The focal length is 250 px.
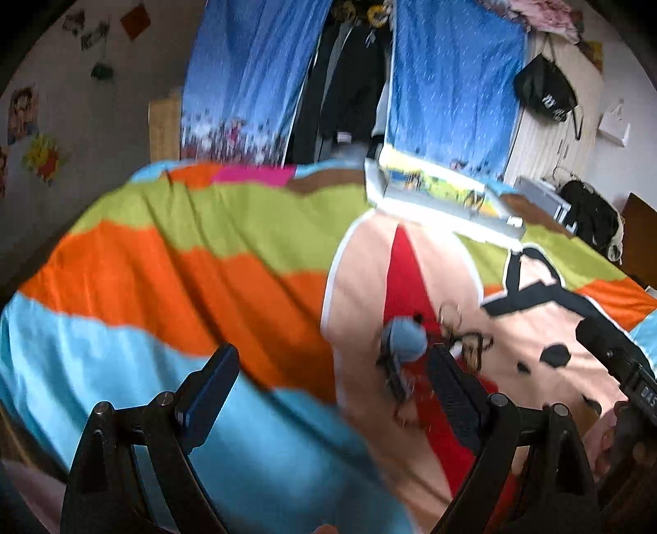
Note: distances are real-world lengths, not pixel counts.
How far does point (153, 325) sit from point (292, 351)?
15.4cm

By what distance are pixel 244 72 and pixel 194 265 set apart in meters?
1.059

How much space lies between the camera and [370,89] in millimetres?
912

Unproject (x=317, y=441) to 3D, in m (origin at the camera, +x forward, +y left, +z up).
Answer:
(0.172, 0.010, -0.133)

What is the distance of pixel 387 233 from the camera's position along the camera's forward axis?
39.6cm

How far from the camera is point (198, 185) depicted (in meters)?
0.485

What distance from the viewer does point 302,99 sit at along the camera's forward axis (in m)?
0.909

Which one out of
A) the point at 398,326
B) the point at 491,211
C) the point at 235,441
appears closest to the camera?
the point at 235,441

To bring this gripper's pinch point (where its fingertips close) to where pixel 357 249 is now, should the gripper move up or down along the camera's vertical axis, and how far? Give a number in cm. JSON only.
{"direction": "up", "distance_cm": 7.5}

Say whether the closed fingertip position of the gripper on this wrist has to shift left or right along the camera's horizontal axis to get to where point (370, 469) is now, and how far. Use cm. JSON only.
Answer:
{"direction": "right", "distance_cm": 3.4}

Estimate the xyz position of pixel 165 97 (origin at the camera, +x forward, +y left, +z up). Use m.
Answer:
(0.979, 0.995, 1.086)

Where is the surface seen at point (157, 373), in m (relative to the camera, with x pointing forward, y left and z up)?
(0.171, 0.151, -0.084)

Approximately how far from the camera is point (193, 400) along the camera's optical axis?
0.066 metres

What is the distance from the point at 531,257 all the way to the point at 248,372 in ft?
1.996

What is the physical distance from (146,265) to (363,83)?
3.605ft

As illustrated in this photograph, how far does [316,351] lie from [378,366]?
0.068m

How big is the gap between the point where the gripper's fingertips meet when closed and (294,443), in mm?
107

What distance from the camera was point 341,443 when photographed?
175 mm

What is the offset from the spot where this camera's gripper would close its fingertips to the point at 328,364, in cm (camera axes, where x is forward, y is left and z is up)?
(10.3, 0.1, -5.0)

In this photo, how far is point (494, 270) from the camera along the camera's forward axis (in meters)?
0.394

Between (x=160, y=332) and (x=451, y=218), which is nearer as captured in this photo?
(x=160, y=332)

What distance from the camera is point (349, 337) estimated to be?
0.299m

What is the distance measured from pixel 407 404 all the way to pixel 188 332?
0.230 m

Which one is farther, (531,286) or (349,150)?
(349,150)

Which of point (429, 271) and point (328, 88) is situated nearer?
point (429, 271)

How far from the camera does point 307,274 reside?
344 millimetres

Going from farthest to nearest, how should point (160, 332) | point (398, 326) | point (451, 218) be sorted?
point (451, 218) > point (398, 326) > point (160, 332)
